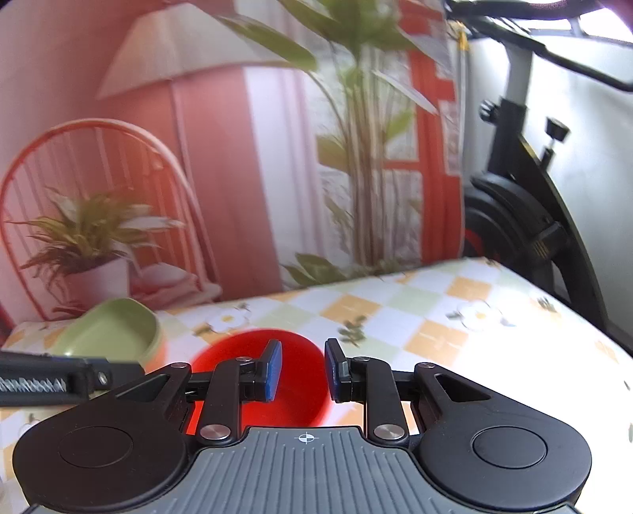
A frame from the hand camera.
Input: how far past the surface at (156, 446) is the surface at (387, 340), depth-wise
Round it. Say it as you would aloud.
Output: twenty-five centimetres
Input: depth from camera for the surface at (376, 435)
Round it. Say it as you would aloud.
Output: six centimetres
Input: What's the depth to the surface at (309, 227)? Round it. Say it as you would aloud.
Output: fifty-one centimetres
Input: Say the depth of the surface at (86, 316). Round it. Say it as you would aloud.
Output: thirty-one centimetres
